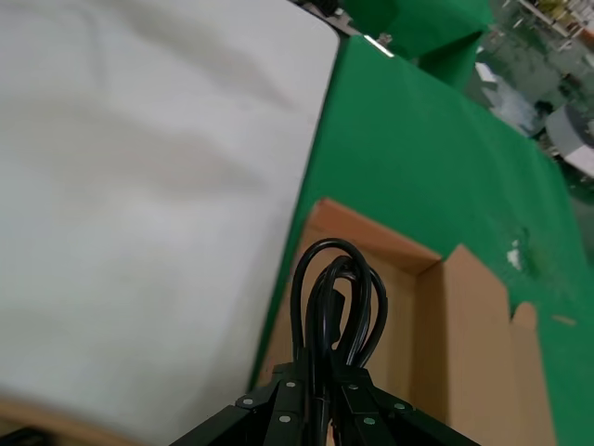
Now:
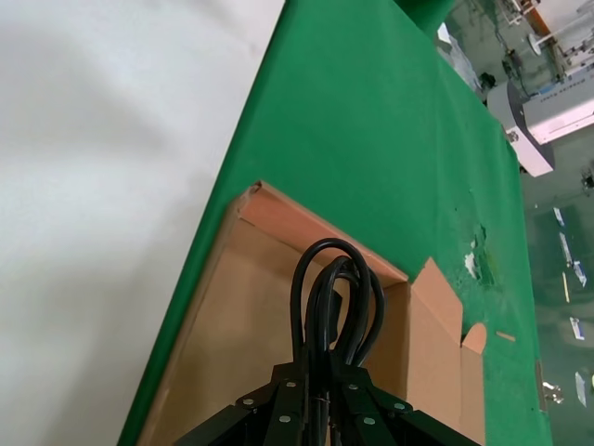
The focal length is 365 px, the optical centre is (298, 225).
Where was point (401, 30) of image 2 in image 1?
[423, 85]
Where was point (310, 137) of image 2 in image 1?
[357, 171]
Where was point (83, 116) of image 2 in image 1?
[220, 173]
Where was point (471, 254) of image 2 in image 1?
[513, 251]
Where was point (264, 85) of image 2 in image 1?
[321, 142]
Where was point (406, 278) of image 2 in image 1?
[440, 257]
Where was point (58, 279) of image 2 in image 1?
[218, 258]
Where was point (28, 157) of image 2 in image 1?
[197, 196]
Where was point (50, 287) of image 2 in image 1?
[215, 262]
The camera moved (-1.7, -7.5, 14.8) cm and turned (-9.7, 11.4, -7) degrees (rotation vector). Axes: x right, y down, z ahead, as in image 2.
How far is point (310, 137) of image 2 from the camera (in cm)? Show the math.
In image 1: (357, 171)
Lens distortion: small
With the camera's turn undone = (357, 171) rotated by (9.7, -11.4, 7) degrees = (295, 110)
Shift in y = 110 - 137 = -27 px
Pixels from centre = 110 - 225 = -115 px
Depth = (focal length * move down - pixels from centre * move ahead) / shift = (365 * (-7.5) - (-115) * 14.8) / (-27) = (-2737.5 - (-1702)) / (-27) = -1035.5 / (-27) = 38.4 cm
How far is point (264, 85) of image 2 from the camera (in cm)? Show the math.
In image 1: (321, 142)
Lens distortion: small
With the camera's turn undone = (321, 142) rotated by (9.7, -11.4, 7) degrees = (262, 72)
Shift in y = 72 - 85 = -13 px
Pixels from centre = 72 - 225 = -153 px
Depth = (focal length * move down - pixels from centre * move ahead) / shift = (365 * (-7.5) - (-153) * 14.8) / (-13) = (-2737.5 - (-2264.4)) / (-13) = -473.1 / (-13) = 36.4 cm
